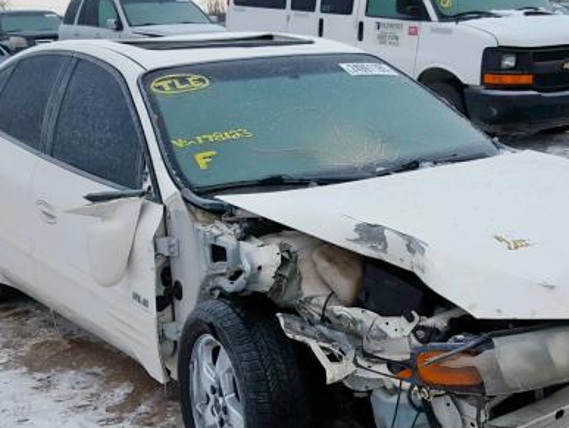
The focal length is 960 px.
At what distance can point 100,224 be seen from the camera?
13.4 ft

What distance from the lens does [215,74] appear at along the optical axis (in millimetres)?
4491

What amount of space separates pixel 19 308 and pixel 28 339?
610 mm

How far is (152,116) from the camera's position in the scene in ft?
13.8

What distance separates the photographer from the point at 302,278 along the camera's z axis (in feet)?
11.3

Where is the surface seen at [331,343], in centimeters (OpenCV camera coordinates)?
(16, 43, 319)

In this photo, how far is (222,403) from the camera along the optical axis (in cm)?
358

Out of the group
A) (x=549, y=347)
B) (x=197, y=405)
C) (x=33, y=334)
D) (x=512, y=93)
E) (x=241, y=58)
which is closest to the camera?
(x=549, y=347)

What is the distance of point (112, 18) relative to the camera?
606 inches

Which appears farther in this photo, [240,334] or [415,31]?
[415,31]

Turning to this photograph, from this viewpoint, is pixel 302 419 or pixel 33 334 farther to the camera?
pixel 33 334

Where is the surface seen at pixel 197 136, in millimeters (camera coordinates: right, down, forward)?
(-368, -331, 4150)

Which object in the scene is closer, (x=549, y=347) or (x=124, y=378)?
(x=549, y=347)

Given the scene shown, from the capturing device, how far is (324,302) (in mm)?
3358

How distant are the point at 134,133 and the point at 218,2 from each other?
3627 cm

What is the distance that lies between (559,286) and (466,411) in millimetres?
497

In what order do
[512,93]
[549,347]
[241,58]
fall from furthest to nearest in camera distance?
[512,93] > [241,58] > [549,347]

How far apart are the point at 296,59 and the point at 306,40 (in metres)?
0.43

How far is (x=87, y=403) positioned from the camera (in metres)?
4.54

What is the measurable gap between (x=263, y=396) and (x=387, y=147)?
1477 mm

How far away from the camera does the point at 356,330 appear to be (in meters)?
3.18

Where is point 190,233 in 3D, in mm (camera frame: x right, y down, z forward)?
(-365, 75, 3778)

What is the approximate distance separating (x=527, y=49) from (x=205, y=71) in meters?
5.99
